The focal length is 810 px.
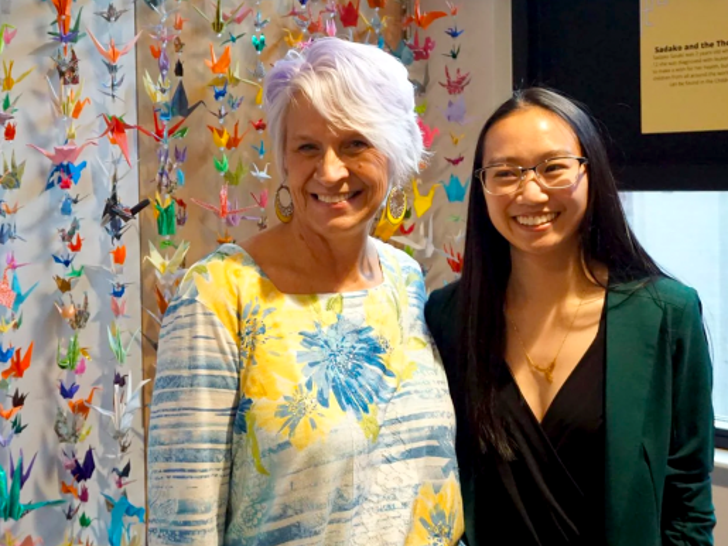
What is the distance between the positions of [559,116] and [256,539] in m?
0.79

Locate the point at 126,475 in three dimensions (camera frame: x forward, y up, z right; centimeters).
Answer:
(176, -44, -52)

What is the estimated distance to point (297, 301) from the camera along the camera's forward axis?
1.25m

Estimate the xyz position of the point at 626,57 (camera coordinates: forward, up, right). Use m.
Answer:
(2.28, 0.60, 0.74)

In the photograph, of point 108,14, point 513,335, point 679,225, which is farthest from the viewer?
point 679,225

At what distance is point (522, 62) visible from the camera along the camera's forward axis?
2451mm

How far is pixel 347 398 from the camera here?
1216mm

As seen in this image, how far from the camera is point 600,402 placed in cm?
125

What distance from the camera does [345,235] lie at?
129cm

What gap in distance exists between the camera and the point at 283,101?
126 centimetres

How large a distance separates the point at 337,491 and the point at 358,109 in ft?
1.86

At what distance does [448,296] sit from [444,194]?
112cm

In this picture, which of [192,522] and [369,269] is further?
[369,269]

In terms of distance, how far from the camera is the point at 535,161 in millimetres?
1268

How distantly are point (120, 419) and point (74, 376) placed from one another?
0.13 m

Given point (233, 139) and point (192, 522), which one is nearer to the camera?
point (192, 522)

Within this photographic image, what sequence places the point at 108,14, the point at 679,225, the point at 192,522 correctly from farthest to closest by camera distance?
1. the point at 679,225
2. the point at 108,14
3. the point at 192,522

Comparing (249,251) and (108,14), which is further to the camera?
(108,14)

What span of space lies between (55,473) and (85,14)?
3.13ft

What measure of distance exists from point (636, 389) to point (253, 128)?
119cm

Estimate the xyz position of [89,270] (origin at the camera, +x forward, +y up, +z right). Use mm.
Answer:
(1730, 4, -585)

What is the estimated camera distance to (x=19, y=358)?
158 centimetres

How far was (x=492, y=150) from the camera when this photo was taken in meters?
1.31
